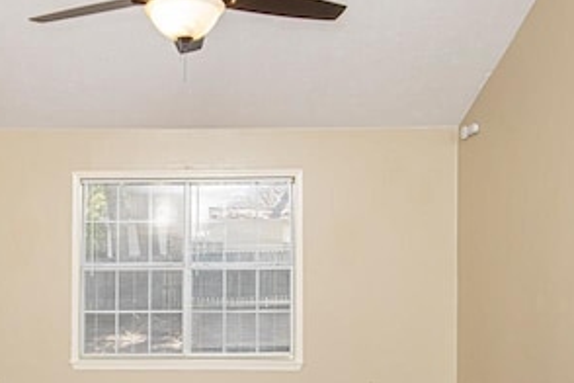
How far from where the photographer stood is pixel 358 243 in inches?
204

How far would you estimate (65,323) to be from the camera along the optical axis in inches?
188

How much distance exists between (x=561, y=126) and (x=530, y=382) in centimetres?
151

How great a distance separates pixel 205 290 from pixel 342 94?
5.98ft

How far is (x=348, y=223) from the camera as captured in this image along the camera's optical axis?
17.0ft

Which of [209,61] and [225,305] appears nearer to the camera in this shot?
[209,61]

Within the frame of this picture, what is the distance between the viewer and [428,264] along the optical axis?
5.24 m

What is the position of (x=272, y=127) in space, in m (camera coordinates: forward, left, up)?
(5.12, 0.14, 0.48)

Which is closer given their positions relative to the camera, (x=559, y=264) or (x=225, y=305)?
(x=559, y=264)

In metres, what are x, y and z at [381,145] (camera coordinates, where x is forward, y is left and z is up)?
(5.27, -0.70, 0.34)

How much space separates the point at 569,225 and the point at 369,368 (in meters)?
1.98

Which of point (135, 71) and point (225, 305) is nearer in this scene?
point (135, 71)

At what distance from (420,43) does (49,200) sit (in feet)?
9.46

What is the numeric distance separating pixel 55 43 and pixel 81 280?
6.09 feet

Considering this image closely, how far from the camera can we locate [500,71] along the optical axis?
4621 millimetres

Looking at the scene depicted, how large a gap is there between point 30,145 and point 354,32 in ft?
8.38

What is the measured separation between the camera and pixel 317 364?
5044 mm

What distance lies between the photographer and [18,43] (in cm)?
399

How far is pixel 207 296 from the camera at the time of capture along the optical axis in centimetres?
513

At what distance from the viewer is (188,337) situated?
16.6 feet

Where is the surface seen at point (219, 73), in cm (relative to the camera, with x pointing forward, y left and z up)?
(447, 48, 80)
